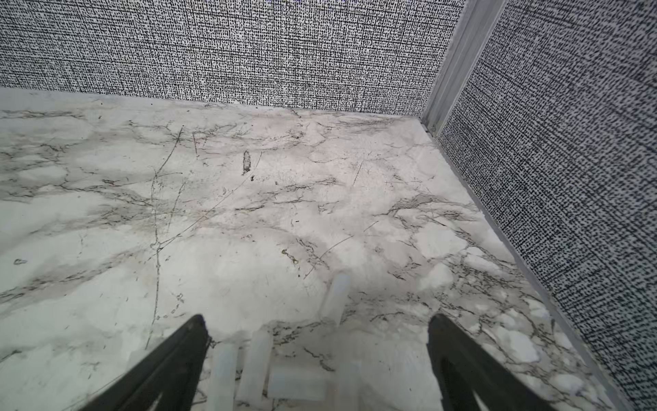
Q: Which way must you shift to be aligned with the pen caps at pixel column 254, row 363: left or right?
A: Left.
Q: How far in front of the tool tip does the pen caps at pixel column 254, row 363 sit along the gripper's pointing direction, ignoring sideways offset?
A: Approx. 3.0 cm.
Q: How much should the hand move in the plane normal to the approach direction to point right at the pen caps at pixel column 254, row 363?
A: 4.6 cm left and 7.4 cm down.
